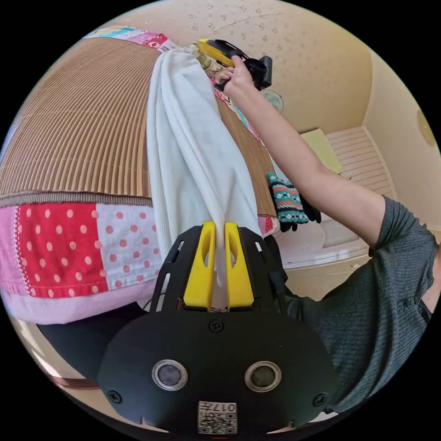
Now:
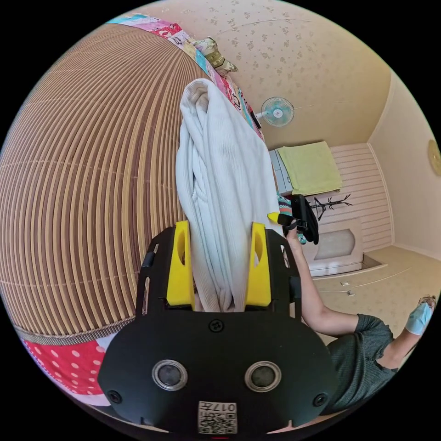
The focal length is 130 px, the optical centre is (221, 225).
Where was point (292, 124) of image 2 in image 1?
[285, 115]
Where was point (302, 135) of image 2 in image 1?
[296, 125]
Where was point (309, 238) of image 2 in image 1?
[313, 217]
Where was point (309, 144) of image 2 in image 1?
[304, 132]
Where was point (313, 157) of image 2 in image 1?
[310, 145]
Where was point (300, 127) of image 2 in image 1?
[292, 117]
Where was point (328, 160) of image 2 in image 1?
[325, 146]
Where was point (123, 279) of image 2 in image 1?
[125, 173]
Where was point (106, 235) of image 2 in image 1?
[121, 146]
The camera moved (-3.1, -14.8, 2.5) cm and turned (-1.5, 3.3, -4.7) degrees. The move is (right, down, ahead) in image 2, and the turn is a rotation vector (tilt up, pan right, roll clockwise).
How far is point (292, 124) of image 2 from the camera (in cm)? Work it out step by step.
Match in image 1: (285, 115)
Lens distortion: too large to triangulate
Depth by eye ≈ 143.7 cm
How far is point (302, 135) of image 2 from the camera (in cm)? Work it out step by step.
Match in image 1: (296, 125)
Lens distortion: too large to triangulate
Depth by eye ≈ 164.8 cm
